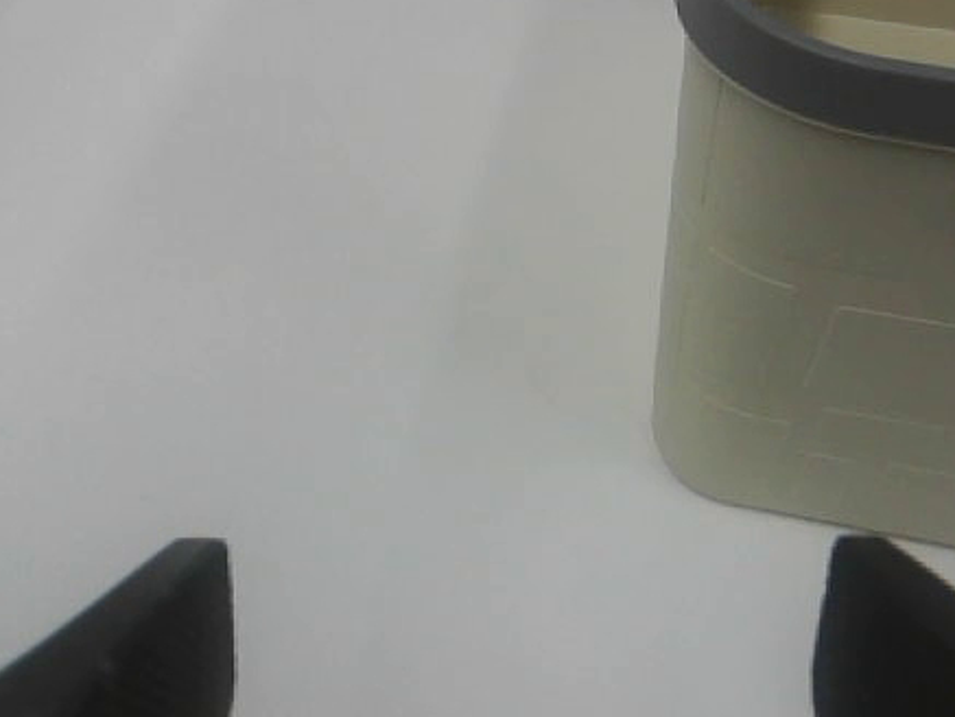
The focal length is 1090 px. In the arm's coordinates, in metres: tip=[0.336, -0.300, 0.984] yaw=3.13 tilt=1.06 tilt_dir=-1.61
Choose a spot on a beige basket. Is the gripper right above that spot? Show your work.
Beige basket: at (877, 370)
Spot straight below the gripper: below the image
Error right in the image ≈ 0.111 m
Error up in the image ≈ 0.137 m
Image right, in the arm's axes = (cos(yaw), sin(yaw)) = (cos(3.13), sin(3.13)) = (-1.000, 0.012)
Image up, in the arm's axes = (-sin(yaw), cos(yaw)) = (-0.012, -1.000)
Move = error right × image right + error up × image up = 0.111 × (-1.000, 0.012) + 0.137 × (-0.012, -1.000) = (-0.113, -0.136) m
New position = tip + move = (0.336, -0.300) + (-0.113, -0.136) = (0.223, -0.436) m
Length of the move = √((-0.113)² + (-0.136)²) = 0.177 m
Lined up (within 0.02 m)? 0.177 ≥ 0.02, so no
